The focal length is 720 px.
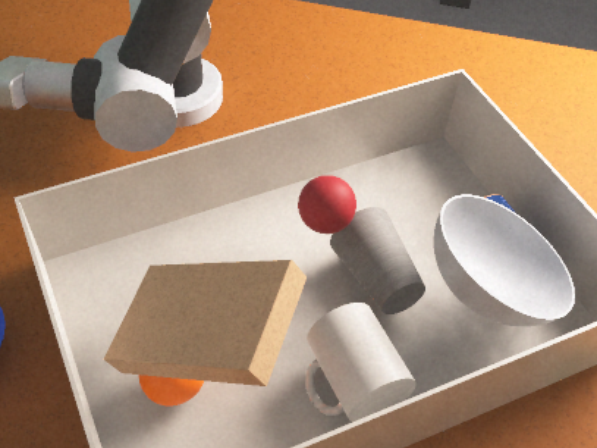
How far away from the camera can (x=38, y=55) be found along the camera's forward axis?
1163mm

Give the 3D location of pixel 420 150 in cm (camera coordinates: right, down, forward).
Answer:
(17.6, -10.5, 105.5)

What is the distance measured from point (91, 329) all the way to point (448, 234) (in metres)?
0.431

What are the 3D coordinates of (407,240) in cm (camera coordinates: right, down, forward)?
(14.2, 2.2, 94.6)

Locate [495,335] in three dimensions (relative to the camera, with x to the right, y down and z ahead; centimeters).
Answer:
(23.4, 13.3, 85.7)

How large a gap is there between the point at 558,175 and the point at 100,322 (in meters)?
0.571

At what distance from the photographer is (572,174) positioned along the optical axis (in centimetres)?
104.2

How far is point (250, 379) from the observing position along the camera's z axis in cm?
63.7

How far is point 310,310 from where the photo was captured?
2.846 feet

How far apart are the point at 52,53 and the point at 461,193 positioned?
0.684 metres

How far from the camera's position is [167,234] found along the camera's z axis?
3.062 feet

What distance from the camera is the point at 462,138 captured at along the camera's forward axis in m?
1.031

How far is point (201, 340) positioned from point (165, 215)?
298mm

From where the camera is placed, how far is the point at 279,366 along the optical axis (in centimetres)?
81.6

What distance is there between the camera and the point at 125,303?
2.825 ft

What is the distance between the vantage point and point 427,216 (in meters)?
0.974
